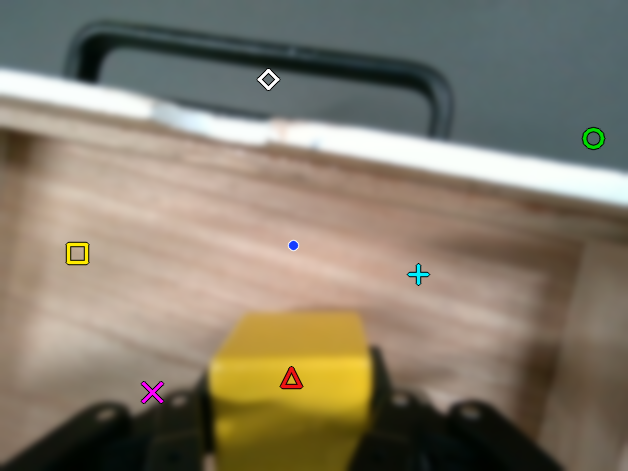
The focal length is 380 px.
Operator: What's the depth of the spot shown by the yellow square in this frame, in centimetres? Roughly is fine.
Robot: 20
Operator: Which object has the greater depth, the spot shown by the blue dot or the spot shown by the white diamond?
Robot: spot shown by the white diamond
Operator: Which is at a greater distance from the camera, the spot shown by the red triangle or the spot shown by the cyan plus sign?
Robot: spot shown by the cyan plus sign
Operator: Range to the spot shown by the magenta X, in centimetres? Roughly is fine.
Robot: 19
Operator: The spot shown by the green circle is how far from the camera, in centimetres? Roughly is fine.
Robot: 26
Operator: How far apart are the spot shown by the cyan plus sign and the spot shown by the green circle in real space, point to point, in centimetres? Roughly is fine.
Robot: 19
